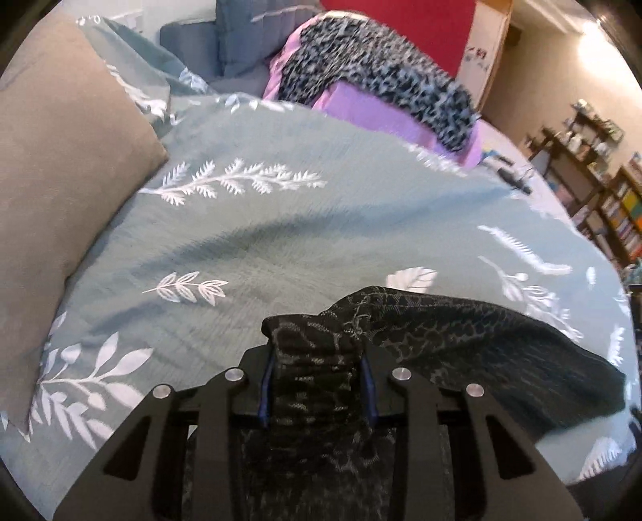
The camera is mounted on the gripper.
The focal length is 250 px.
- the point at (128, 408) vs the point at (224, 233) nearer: the point at (128, 408)
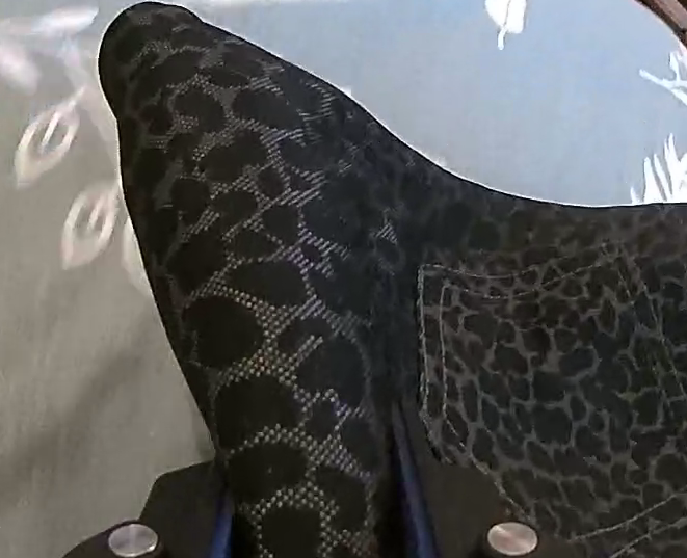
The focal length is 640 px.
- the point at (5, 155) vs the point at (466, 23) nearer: the point at (5, 155)
